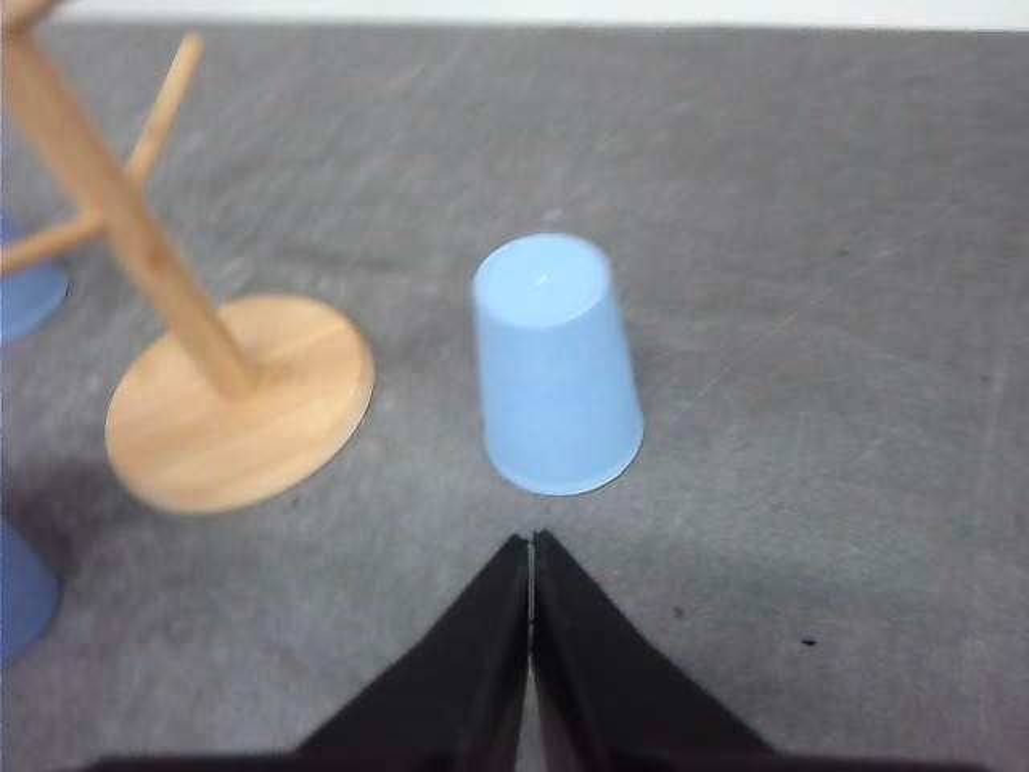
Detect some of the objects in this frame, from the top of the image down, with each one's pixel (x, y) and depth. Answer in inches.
1. light blue cup: [29, 296], 18.8 in
2. wooden mug rack: [238, 402], 15.8 in
3. light blue cup: [561, 414], 12.5 in
4. light blue cup: [29, 592], 13.0 in

